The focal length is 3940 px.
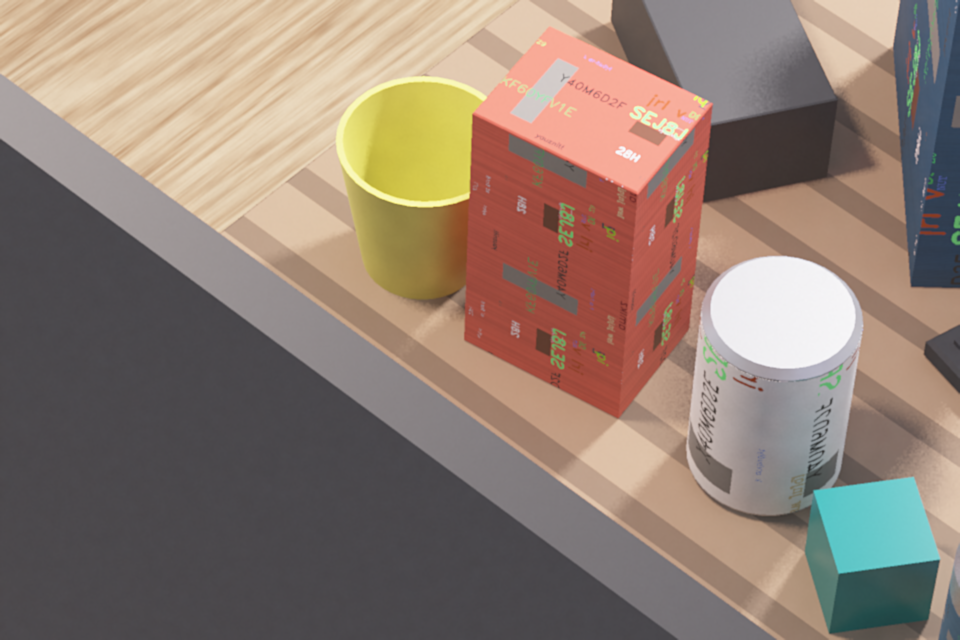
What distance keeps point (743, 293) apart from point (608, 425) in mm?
124

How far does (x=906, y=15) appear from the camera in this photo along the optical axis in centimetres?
200.1

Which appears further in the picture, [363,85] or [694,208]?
[363,85]

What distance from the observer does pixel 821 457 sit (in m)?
1.83

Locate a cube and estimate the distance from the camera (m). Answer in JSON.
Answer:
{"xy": [871, 555], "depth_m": 1.788}

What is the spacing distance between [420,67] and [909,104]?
943mm

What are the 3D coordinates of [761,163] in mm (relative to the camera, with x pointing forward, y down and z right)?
(1975, -79, 141)

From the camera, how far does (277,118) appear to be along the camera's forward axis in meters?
2.85

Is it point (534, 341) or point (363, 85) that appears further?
point (363, 85)

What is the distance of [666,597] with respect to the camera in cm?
117.2

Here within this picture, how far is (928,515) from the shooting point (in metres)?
1.86

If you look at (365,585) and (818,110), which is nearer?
(365,585)

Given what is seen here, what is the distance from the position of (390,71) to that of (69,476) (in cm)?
149.8

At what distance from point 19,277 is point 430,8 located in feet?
5.26

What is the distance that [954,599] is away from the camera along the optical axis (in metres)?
1.71

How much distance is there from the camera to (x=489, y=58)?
204.6 cm

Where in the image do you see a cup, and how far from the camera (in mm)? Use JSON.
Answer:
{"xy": [411, 163], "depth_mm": 1953}

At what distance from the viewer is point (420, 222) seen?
1880 mm

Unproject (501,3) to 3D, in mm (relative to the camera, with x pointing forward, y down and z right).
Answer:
(2925, -235, 16)
